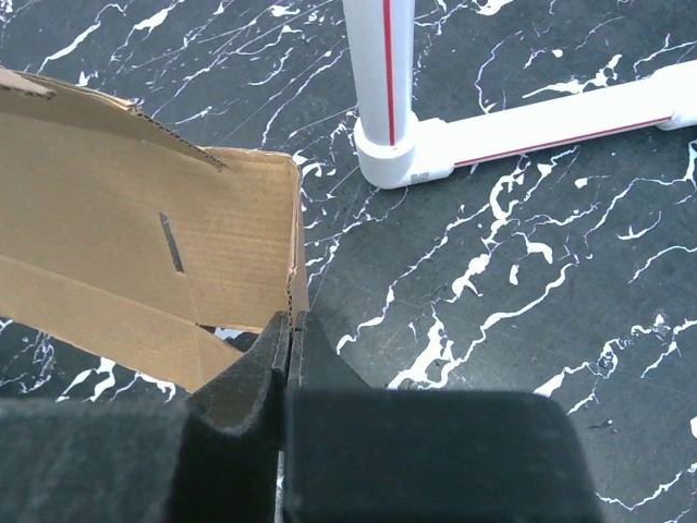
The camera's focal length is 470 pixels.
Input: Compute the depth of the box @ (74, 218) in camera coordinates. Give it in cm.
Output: Roughly 19.7 cm.
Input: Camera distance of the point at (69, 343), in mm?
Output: Roughly 277 mm.
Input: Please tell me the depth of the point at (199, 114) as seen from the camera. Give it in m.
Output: Roughly 0.320 m.
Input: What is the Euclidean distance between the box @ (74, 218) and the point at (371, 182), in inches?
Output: Roughly 6.1 in.
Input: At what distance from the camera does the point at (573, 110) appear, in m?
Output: Roughly 0.264 m.
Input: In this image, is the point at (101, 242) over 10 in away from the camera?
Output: No.
